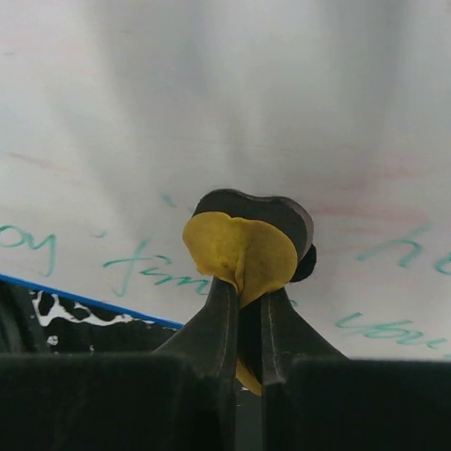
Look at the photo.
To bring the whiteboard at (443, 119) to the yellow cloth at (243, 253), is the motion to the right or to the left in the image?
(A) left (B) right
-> (A)
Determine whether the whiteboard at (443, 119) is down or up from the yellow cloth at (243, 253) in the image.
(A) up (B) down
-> (A)
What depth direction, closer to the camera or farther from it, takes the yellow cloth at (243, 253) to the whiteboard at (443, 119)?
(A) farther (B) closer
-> (A)
